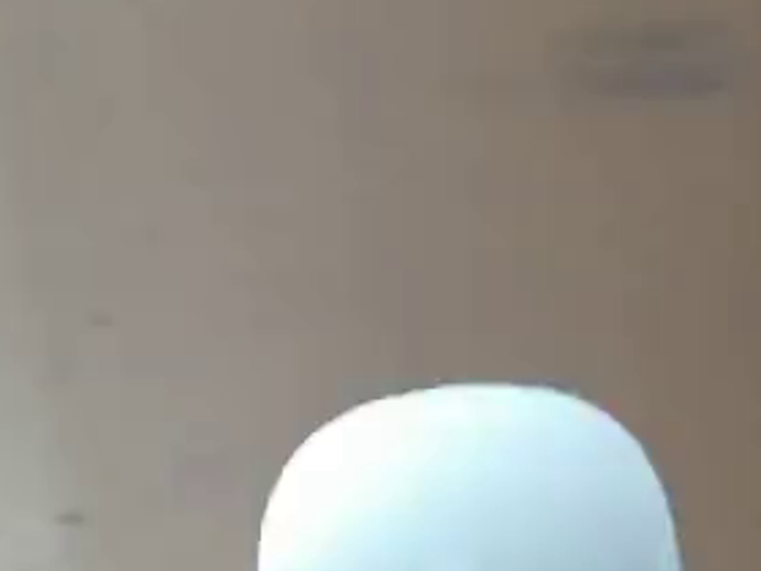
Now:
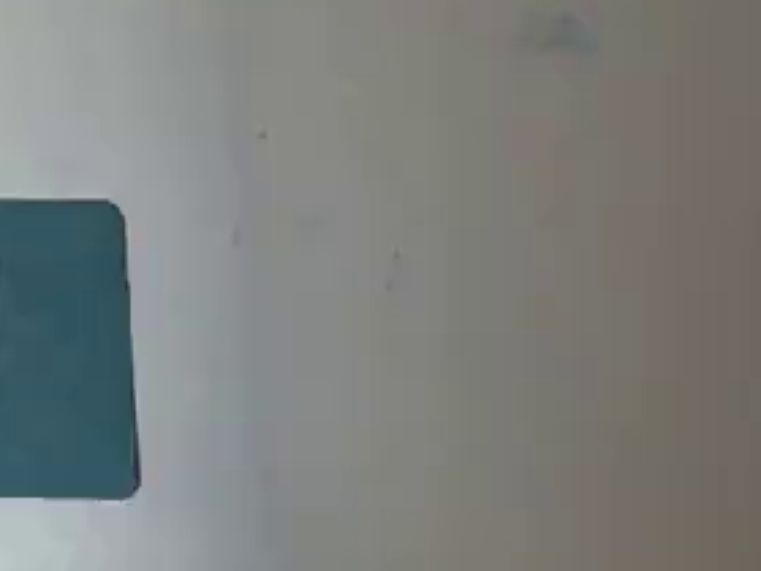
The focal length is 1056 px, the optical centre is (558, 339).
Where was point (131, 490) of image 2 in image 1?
out of view
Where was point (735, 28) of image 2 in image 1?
out of view
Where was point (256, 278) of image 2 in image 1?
out of view
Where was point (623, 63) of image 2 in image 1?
out of view
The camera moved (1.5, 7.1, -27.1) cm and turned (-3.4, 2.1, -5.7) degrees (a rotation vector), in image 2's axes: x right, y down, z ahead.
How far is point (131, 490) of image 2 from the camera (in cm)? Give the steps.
In image 1: out of view, so can't triangulate
Estimated depth ≈ 57.8 cm
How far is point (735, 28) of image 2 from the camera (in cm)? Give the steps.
In image 1: out of view, so can't triangulate
Estimated depth ≈ 53.6 cm
